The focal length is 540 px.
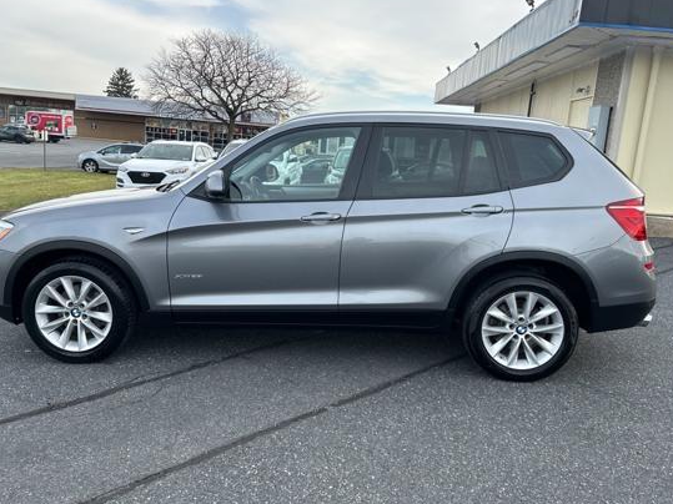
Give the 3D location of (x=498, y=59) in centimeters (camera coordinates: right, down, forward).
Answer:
(376, -447, 1240)

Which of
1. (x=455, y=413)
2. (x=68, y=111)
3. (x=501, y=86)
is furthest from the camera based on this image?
(x=68, y=111)

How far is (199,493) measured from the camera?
2534mm

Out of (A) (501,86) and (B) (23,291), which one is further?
(A) (501,86)

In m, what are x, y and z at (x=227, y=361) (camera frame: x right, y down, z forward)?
(-0.82, 0.82, 4.02)

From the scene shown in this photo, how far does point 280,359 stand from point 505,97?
15718 mm

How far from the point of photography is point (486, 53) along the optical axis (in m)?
13.8

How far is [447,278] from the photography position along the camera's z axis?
3.70m

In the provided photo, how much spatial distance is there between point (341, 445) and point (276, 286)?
122 centimetres

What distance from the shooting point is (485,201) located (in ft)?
12.1

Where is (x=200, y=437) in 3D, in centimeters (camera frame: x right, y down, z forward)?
(-77, 104, 301)

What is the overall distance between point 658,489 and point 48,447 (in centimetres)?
316

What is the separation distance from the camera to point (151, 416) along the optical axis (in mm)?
3218

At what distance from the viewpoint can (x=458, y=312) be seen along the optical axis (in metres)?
3.86

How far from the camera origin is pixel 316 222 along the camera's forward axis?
3663 mm

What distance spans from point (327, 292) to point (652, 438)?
2149 mm

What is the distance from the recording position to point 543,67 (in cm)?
1176

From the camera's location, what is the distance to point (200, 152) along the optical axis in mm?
15229

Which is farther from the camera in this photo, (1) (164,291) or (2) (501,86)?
(2) (501,86)

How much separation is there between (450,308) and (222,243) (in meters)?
1.65

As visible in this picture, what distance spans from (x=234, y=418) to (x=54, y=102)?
70602 millimetres

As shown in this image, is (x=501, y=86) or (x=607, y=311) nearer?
(x=607, y=311)

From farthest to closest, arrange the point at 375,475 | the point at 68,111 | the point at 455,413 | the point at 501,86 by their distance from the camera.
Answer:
the point at 68,111
the point at 501,86
the point at 455,413
the point at 375,475
